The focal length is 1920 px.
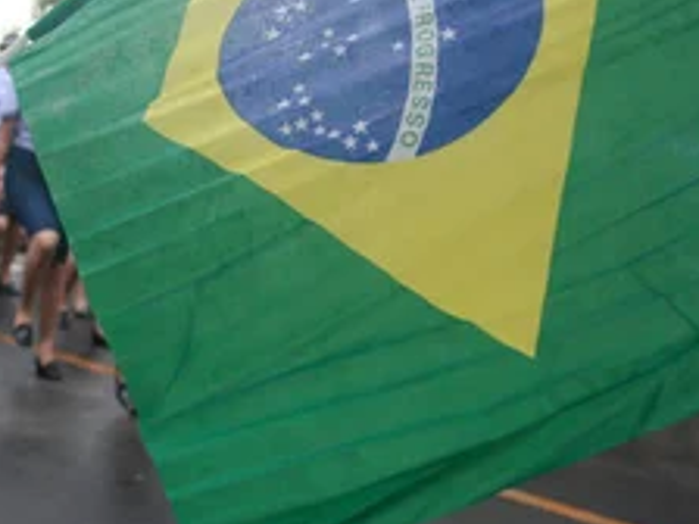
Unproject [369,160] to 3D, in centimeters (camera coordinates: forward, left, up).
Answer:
(356, -4, 19)

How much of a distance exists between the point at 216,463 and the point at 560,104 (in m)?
0.93

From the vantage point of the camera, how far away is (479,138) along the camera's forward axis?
11.8 feet

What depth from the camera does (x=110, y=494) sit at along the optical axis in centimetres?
782

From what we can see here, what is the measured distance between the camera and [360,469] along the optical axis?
3461mm

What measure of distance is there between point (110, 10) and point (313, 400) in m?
0.83

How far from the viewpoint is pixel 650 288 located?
3.61m

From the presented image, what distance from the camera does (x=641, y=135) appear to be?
3.63 m

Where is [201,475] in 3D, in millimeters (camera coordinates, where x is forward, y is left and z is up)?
(3413, 263, -379)

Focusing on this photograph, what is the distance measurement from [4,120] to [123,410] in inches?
127

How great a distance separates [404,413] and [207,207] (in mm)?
526

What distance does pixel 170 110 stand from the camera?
11.9ft

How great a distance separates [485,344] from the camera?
3547mm

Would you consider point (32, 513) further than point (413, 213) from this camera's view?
Yes

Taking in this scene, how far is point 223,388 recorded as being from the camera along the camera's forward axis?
3.47 metres

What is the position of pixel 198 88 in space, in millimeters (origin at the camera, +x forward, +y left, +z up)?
(3620, 286, 328)

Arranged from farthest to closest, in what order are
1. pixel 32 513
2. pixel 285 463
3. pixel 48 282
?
pixel 48 282, pixel 32 513, pixel 285 463

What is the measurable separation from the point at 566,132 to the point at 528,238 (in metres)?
0.22

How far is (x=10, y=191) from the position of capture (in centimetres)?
1207

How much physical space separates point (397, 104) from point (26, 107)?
2.29ft

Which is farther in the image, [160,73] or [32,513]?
[32,513]

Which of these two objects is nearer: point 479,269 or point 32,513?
point 479,269

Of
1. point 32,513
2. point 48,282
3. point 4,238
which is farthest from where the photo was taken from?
point 4,238
